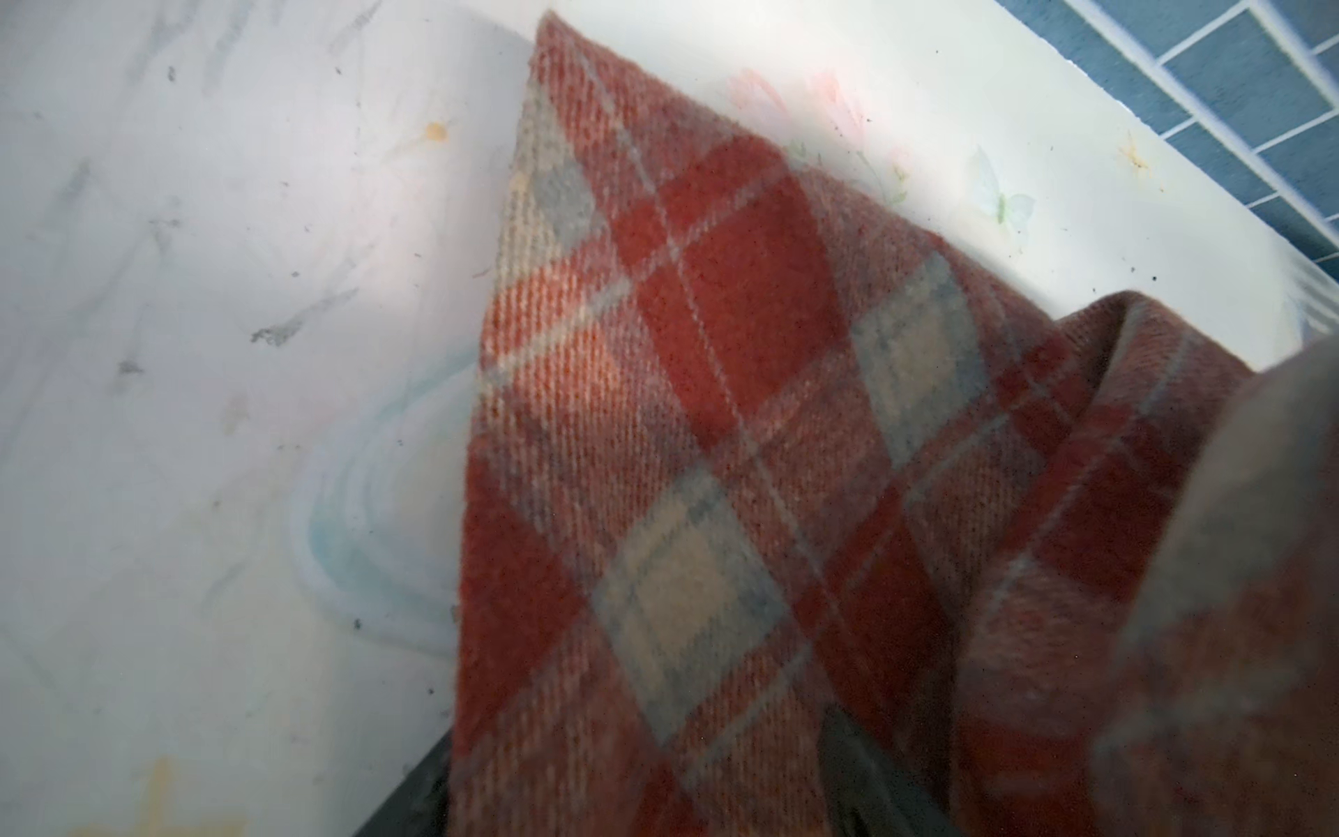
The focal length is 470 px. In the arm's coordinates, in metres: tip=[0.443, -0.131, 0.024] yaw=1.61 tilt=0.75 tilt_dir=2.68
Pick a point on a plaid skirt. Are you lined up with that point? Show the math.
Plaid skirt: at (724, 434)
Spot straight below the gripper: (618, 696)
Gap right in the image ≈ 0.019 m
Gap up in the image ≈ 0.056 m
Image right, in the arm's axes = (cos(yaw), sin(yaw)) = (cos(1.61), sin(1.61)) = (-0.039, 0.999)
Image up, in the arm's axes = (-sin(yaw), cos(yaw)) = (-0.999, -0.039)
Move = gap right · image right + gap up · image up = 0.019 · (-0.039, 0.999) + 0.056 · (-0.999, -0.039) = (-0.057, 0.017) m
Goal = tip + move = (0.443, -0.131) + (-0.057, 0.017) = (0.386, -0.114) m
Length of the move = √((-0.057)² + 0.017²) = 0.059 m
Lined up (within 0.02 m)? 0.059 ≥ 0.02, so no
